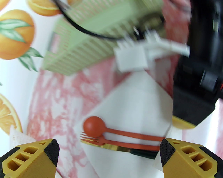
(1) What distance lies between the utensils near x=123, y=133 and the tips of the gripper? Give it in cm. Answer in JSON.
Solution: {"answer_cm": 10.4}
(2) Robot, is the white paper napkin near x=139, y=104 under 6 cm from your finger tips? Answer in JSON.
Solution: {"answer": false}
